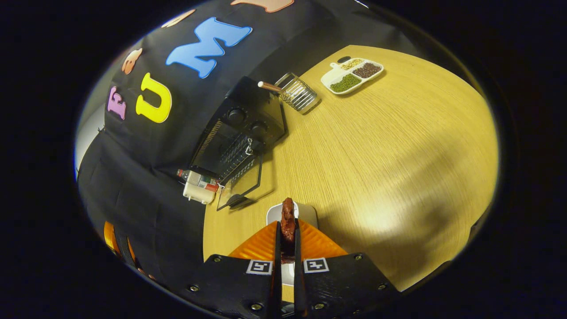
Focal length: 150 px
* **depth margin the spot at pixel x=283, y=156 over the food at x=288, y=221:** 23.7 centimeters
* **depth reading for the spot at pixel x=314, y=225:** 18.8 centimeters
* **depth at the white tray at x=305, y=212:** 18.7 centimeters
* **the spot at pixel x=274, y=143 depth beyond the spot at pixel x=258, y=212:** 9.3 centimeters
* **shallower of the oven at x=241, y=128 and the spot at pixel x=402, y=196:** the spot at pixel x=402, y=196
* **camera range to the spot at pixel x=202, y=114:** 61.9 centimeters
